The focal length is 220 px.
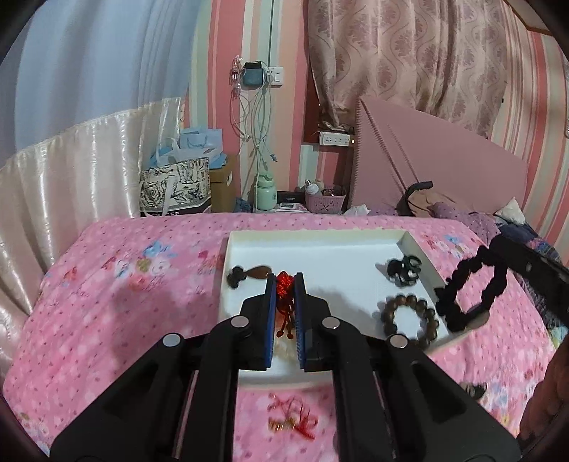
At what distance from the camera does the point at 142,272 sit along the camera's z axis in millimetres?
280

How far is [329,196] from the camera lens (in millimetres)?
1016

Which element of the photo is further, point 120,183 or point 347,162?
point 347,162

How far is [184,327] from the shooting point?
0.231m

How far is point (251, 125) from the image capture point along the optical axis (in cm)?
92.0

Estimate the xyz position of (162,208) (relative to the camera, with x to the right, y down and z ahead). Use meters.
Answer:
(-0.370, -0.056, 0.592)

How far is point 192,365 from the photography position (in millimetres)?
64

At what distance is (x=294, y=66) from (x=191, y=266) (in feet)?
2.969

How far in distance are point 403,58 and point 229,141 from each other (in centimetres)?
95.0

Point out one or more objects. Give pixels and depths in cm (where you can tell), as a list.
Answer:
- dark pendant (249, 273): 30.9 cm
- white tray (313, 234): 36.2 cm
- black clip (403, 270): 29.8 cm
- red knotted charm (285, 287): 11.8 cm
- brown bead bracelet (410, 320)

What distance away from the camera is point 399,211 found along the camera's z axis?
1005 millimetres

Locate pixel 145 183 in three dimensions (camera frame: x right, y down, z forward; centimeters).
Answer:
(-42.2, -13.2, 56.6)

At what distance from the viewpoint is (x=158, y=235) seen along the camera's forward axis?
0.358 meters

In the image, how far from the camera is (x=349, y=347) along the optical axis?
0.064 m

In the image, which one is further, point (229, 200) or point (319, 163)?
point (319, 163)

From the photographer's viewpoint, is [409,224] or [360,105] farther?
[360,105]

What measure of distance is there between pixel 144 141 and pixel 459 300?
868 millimetres

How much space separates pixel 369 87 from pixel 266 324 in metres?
1.076
